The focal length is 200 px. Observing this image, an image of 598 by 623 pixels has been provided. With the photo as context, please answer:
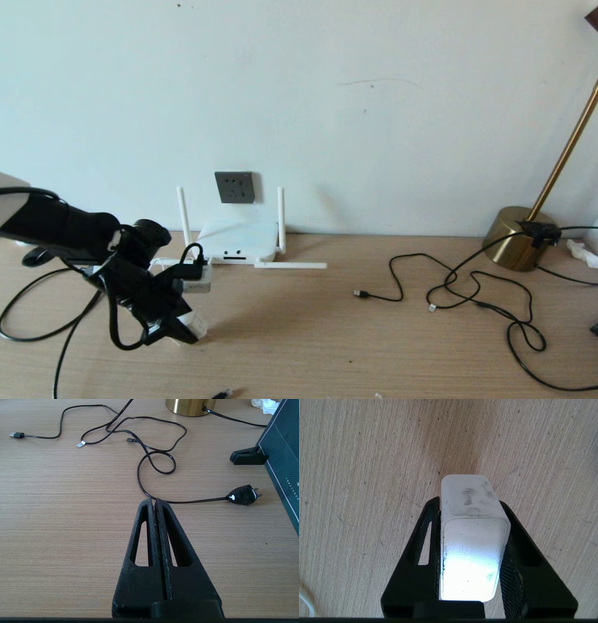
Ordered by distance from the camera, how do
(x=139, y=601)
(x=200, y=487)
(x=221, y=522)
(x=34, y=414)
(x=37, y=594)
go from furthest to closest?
1. (x=34, y=414)
2. (x=200, y=487)
3. (x=221, y=522)
4. (x=37, y=594)
5. (x=139, y=601)

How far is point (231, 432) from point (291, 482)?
18.5 centimetres

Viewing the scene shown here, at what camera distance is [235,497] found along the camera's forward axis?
34.3 cm

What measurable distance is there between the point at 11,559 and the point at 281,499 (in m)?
0.45

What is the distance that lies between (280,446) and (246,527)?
0.16m

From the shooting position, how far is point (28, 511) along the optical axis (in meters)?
0.32

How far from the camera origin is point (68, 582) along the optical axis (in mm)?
260

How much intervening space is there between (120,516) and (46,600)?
0.504 feet

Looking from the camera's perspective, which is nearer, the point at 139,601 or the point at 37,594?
the point at 139,601

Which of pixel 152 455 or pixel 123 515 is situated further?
pixel 152 455

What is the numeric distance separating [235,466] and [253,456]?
3.6 centimetres

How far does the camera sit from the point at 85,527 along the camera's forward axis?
0.31m

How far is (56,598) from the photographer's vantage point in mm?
248

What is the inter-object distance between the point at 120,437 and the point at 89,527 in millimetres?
227

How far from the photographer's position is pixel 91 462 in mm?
389

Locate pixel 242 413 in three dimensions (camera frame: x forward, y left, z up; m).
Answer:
(0.507, -0.227, 0.239)

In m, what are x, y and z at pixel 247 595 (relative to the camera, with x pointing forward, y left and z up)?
(0.270, -0.127, -0.111)

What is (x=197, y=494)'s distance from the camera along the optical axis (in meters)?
0.36

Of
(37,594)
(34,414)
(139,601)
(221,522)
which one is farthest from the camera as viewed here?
(34,414)

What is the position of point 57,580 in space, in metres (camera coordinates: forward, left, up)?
(0.261, 0.124, -0.093)

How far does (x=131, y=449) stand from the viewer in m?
0.42

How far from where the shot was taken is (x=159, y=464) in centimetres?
39.5
